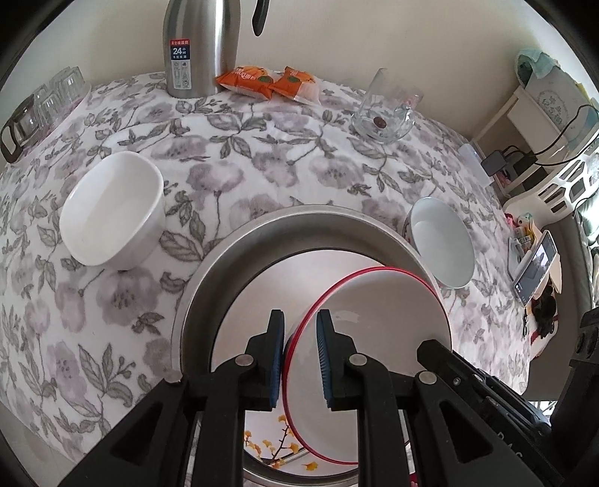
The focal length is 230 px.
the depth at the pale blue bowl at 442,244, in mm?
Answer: approximately 257 mm
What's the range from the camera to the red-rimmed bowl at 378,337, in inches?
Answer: approximately 6.2 in
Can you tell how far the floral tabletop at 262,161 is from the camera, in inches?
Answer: approximately 10.4 in
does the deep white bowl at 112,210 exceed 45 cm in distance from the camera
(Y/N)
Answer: N
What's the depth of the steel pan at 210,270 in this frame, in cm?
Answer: approximately 14.4 cm
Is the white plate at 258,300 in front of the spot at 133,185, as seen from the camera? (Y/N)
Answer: Y
